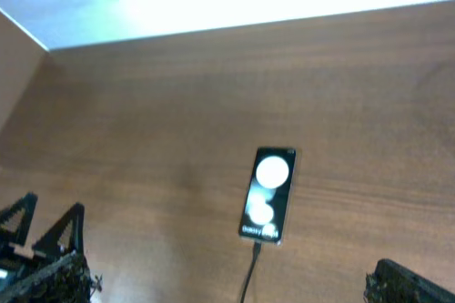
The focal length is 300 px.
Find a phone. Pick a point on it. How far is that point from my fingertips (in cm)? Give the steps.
Where the fingertips would meet: pixel (232, 271), depth ≈ 9.5 cm
Phone: pixel (270, 180), depth ≈ 50.9 cm
Ahead = object depth − fingertip depth = 50.9 − 9.5 = 41.4 cm
Right of the fingertips ≈ 6.5 cm
Down from the fingertips ≈ -0.4 cm
Straight-line distance = √(ahead² + right² + down²) = √(41.4² + 6.5² + (-0.4)²) = 41.9 cm
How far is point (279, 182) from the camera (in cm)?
50.1
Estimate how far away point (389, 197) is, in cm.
43.6
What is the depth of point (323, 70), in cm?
58.2
